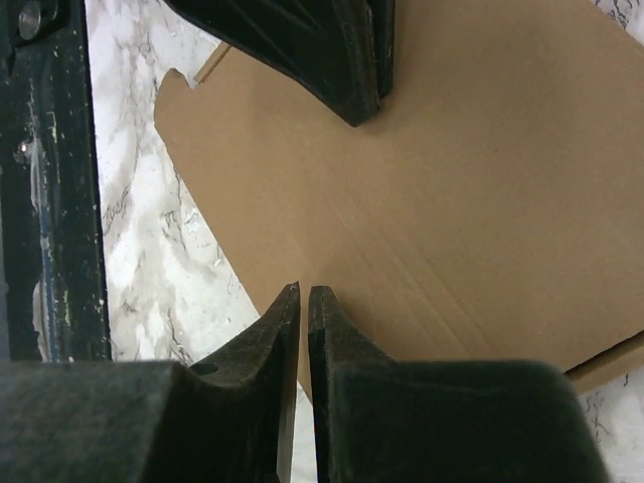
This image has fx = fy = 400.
Check which of the point at <21, 201> and the point at <349, 257> is farther from the camera.
Options: the point at <21, 201> | the point at <349, 257>
Answer: the point at <21, 201>
Is the point at <272, 26> farther from the camera than the point at <393, 244>?
Options: No | Yes
Answer: No
What depth does the camera see the point at <135, 385> at?
Options: 0.03 meters | 0.02 meters
Answer: 0.03 meters
Checking: how far is the point at <343, 336> from my camera right now?
Options: 0.06 meters | 0.09 meters
Answer: 0.09 meters
How distant is the point at <21, 201> from the point at <343, 336>?
Options: 0.35 meters | 0.06 meters | 0.19 meters | 0.11 meters
Answer: 0.35 meters
